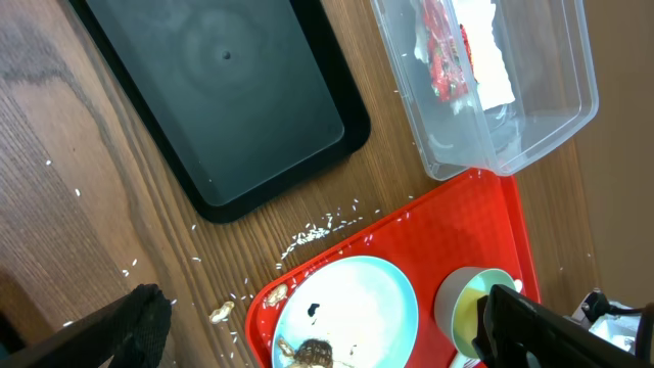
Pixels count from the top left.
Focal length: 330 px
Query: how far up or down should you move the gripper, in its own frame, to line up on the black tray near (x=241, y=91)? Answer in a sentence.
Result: To line the gripper up with the black tray near (x=241, y=91) in its own frame, it must move 1.2 centimeters up.
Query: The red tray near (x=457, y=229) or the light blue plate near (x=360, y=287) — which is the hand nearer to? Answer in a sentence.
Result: Of the red tray near (x=457, y=229) and the light blue plate near (x=360, y=287), the fingers are closer to the light blue plate.
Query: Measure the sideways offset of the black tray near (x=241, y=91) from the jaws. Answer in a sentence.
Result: Measured sideways from the fingers, the position of the black tray near (x=241, y=91) is 8.3 centimeters to the left.
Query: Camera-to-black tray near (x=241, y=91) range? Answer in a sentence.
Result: As far as I can tell, the black tray near (x=241, y=91) is 32.2 centimeters from the camera.
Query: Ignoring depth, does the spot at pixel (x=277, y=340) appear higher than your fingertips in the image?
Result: No.
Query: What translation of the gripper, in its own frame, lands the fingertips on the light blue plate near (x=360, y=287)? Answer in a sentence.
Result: Using the gripper's own axes, the move from the fingertips to the light blue plate near (x=360, y=287) is 3.9 centimeters to the right, 20.6 centimeters down and 22.4 centimeters forward.
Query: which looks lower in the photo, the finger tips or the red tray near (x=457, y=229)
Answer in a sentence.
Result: The finger tips are lower in the photo.
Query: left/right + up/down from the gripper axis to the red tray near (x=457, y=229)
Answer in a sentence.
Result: In gripper coordinates, pointing the fingers straight at the red tray near (x=457, y=229) calls for a shift of 17.7 centimeters to the right and 18.1 centimeters down.
